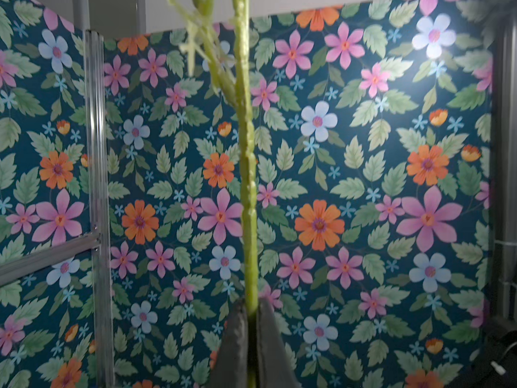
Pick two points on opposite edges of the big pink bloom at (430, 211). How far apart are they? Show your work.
Actual size ≈ 14.8 cm
Edge pixels: (424, 252), (434, 186)
Size in the image = sqrt((434 - 424)^2 + (252 - 186)^2) = 67 px
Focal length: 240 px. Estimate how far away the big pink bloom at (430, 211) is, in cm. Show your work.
Depth = focal length * actual size / size in the image = 240 * 14.8 / 67 = 53.0 cm
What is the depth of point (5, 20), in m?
0.49
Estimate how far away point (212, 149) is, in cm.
64.8
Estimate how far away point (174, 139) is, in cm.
66.7
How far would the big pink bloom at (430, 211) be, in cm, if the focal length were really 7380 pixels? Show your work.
Depth = focal length * actual size / size in the image = 7380 * 14.8 / 67 = 1630.2 cm
